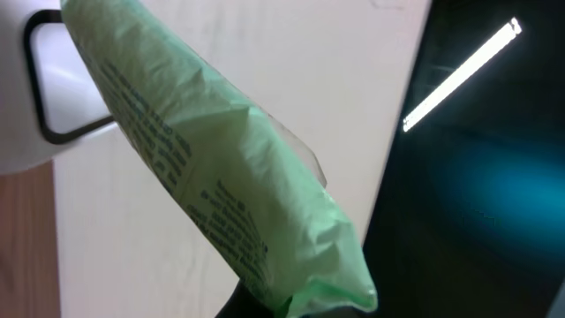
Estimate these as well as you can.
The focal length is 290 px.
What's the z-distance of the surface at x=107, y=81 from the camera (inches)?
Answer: Its depth is about 3.3 inches.
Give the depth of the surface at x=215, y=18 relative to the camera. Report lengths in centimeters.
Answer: Maybe 26.4 centimeters.
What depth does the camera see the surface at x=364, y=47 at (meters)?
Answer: 0.295 meters, roughly.
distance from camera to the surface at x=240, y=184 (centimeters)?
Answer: Approximately 7.0 centimeters.
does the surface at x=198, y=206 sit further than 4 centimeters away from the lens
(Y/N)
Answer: Y
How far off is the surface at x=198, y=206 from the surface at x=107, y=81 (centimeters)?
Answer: ~4.6 centimeters
